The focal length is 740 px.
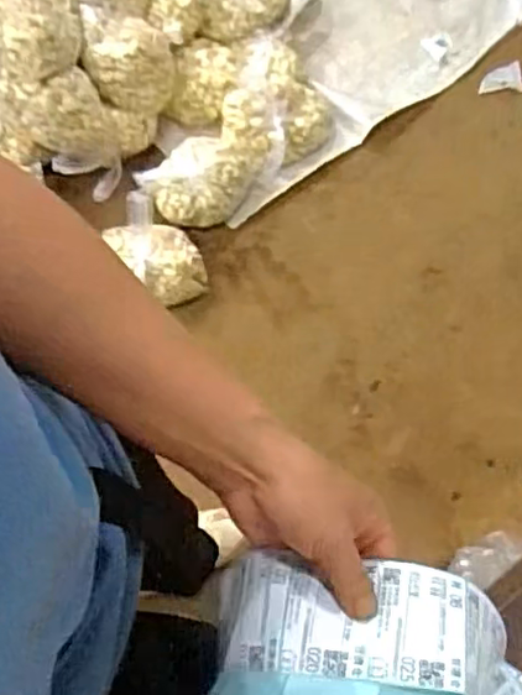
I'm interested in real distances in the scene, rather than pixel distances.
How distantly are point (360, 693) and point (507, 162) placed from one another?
1273mm

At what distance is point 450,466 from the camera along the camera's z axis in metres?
1.271

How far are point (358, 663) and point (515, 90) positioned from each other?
136.7cm

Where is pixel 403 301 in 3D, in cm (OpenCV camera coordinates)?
(26.4, -8.4, 136.6)

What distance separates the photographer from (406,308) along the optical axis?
136.1 centimetres

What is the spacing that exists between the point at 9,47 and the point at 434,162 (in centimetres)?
77.0

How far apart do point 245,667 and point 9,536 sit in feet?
0.738

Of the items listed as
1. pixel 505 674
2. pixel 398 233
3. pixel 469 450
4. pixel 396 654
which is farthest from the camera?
pixel 398 233

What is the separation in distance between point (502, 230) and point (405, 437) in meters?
0.445

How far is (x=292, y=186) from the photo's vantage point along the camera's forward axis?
4.759 ft

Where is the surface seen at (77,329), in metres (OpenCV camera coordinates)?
(-0.090, -0.008, 0.377)

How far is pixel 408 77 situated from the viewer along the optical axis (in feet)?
4.938

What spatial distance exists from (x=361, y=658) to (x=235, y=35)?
1.332m

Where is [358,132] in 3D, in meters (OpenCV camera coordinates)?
(0.188, -0.405, 1.456)

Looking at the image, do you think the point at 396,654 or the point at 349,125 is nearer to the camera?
the point at 396,654

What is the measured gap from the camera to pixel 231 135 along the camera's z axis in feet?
4.700

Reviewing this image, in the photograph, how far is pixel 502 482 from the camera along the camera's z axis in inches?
49.26

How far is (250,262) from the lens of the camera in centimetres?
142.0

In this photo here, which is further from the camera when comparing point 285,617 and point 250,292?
point 250,292

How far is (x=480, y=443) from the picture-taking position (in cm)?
127.9

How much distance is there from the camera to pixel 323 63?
155.0 cm

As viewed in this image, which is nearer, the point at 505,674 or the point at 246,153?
the point at 505,674

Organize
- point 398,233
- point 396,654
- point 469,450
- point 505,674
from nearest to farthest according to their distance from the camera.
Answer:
point 396,654 < point 505,674 < point 469,450 < point 398,233
